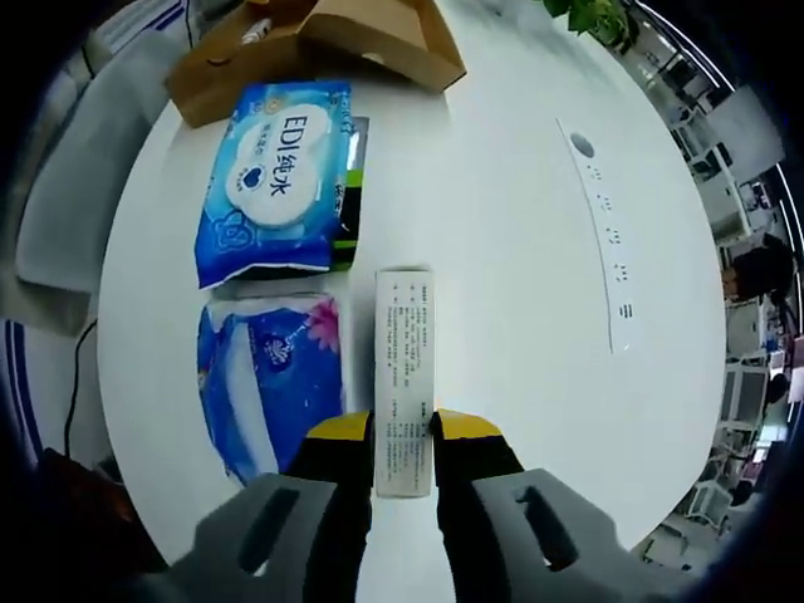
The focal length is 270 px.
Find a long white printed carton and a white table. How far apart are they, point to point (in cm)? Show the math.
Long white printed carton: at (405, 364), depth ≈ 12.1 cm
White table: at (503, 251), depth ≈ 20.0 cm
Difference in the image plane ≈ 10.5 cm
Depth difference = 20.0 − 12.1 = 7.9 cm
Total distance = √(difference in the image plane² + depth difference²) = √(10.5² + 7.9²) = 13.1 cm
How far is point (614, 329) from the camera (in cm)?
20.4
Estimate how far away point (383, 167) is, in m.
0.202
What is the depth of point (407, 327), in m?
0.126
